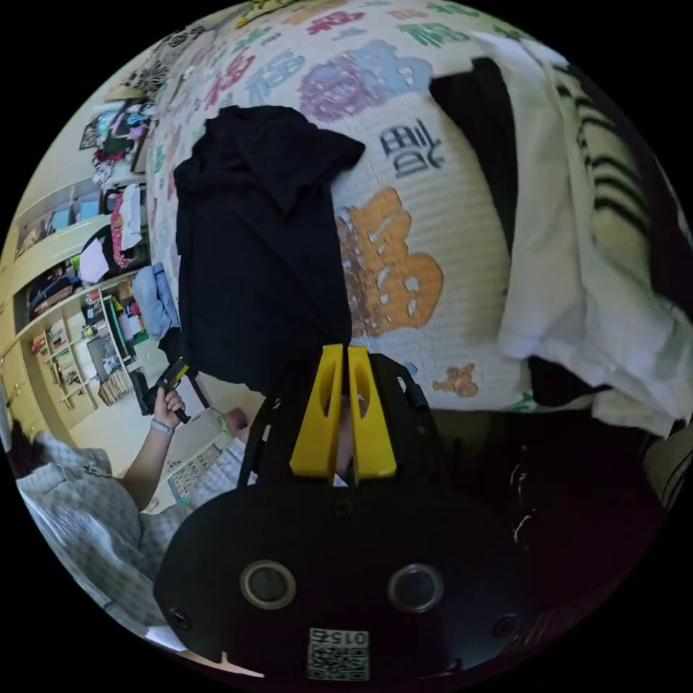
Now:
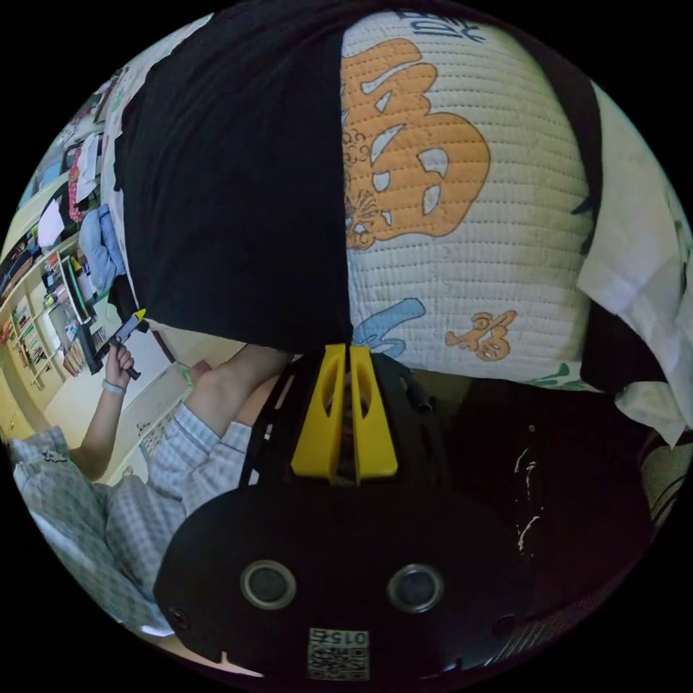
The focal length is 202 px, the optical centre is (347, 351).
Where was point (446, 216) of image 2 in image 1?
[421, 316]
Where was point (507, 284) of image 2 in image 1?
[463, 348]
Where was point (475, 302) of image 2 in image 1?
[446, 362]
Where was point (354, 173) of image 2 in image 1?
[369, 294]
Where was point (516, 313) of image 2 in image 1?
[474, 364]
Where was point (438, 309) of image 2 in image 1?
[425, 367]
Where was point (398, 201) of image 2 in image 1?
[394, 309]
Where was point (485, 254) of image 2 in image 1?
[446, 333]
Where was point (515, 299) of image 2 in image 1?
[471, 356]
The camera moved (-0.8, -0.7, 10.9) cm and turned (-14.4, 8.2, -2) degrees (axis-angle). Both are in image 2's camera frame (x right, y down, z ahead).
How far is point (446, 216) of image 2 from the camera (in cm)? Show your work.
Same point in image 1: (421, 316)
Lens distortion: too large to triangulate
Estimated depth ≈ 10.4 cm
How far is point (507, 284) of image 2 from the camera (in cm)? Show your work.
Same point in image 1: (463, 348)
Lens distortion: too large to triangulate
Estimated depth ≈ 11.1 cm
